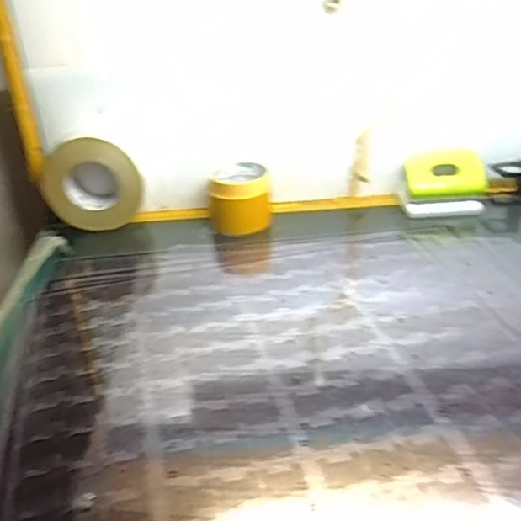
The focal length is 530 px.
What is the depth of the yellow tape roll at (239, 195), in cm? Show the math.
Edge pixels: (240, 162), (239, 236)
Actual size ≈ 10.8 cm
Size in the image = √((240 - 239)² + (236 - 162)²) = 74 px
Depth = focal length · actual size / size in the image = 530 · 10.8 / 74 = 77.4 cm
